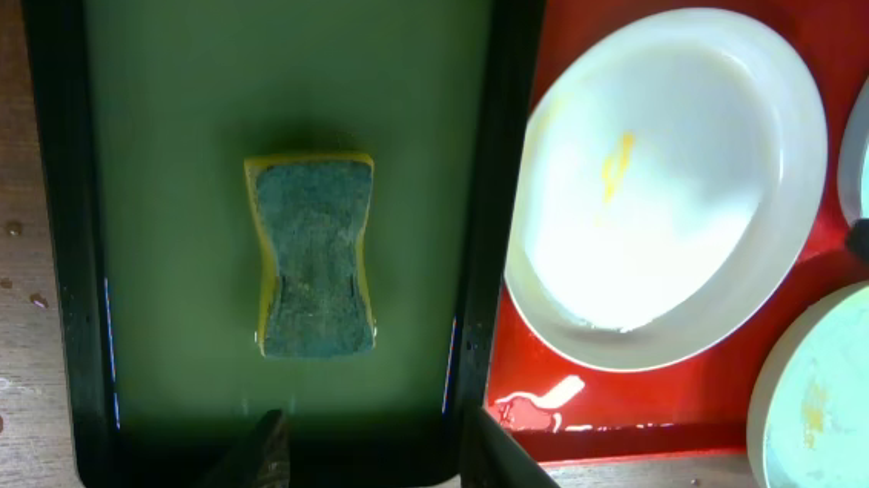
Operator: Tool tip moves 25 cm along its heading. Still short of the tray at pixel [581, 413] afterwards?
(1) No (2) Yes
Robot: 1
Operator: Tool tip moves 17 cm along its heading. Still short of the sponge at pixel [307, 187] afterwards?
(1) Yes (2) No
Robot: 2
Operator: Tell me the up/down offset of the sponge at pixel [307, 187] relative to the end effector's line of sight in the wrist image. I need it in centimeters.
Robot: Up 0.6 cm.
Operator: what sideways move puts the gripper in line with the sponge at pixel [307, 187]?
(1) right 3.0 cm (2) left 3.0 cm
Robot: 2
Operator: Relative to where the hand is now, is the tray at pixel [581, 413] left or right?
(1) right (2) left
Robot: 1
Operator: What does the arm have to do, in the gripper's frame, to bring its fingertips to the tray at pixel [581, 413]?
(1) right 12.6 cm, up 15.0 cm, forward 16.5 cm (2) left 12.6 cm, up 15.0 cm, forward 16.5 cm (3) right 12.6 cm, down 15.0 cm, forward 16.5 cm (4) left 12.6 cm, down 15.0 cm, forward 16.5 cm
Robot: 3
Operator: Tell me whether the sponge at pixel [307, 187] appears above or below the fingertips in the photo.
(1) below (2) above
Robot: 2
